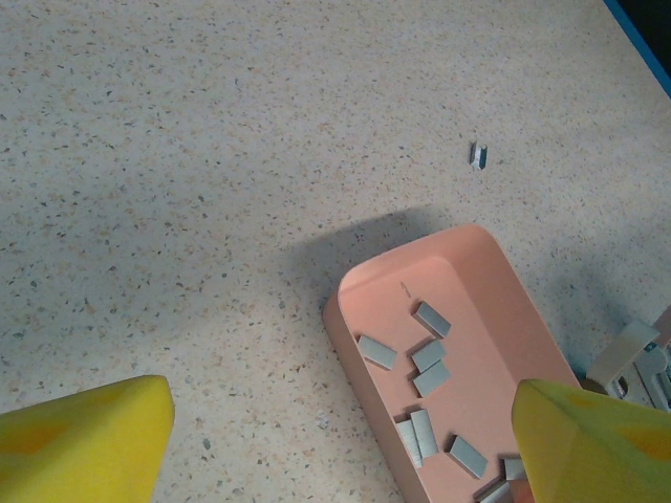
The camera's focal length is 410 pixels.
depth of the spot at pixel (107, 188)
9.3 inches.

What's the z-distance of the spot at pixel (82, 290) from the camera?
8.4 inches.

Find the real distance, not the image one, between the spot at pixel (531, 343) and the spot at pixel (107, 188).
11.3 inches.

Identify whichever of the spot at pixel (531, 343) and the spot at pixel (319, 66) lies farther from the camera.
The spot at pixel (319, 66).

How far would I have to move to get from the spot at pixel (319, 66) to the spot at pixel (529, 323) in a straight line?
10.1 inches.

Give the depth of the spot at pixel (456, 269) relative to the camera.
12.1 inches.

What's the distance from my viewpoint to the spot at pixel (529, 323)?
10.7 inches.

